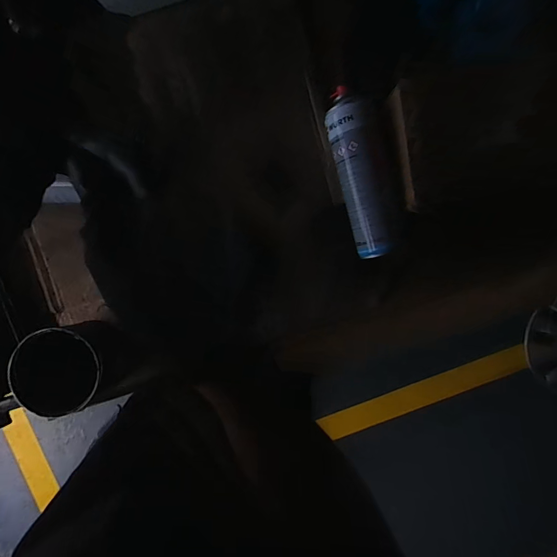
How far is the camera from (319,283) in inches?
19.41

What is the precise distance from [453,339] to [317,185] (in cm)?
47.6

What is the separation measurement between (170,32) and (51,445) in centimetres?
148.8

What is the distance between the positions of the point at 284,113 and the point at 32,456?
1.620 m

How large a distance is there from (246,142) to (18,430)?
151.2 centimetres

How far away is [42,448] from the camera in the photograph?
1369 mm

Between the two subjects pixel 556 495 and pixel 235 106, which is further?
pixel 235 106

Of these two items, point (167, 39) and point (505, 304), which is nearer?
point (167, 39)

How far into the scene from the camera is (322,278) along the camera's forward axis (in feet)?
1.611

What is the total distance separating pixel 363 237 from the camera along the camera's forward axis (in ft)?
1.561

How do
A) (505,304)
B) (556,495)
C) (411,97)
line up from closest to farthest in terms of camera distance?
(556,495) → (411,97) → (505,304)

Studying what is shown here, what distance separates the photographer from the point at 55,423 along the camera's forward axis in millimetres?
1373

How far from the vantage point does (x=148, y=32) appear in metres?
0.453

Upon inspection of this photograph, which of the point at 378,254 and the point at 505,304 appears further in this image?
the point at 505,304

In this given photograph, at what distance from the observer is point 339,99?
1.541 feet

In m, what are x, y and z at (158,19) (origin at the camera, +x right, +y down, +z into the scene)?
(-0.148, -0.320, 0.451)

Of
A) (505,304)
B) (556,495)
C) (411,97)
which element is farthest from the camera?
(505,304)

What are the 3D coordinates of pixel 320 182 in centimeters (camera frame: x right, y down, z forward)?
(5.8, -13.2, 50.2)

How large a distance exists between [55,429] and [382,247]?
1.468 metres

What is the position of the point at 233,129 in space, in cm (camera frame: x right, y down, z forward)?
(-6.2, -20.2, 49.6)

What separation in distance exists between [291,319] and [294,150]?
0.762 ft

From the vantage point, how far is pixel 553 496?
361 millimetres

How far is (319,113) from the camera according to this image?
491 millimetres
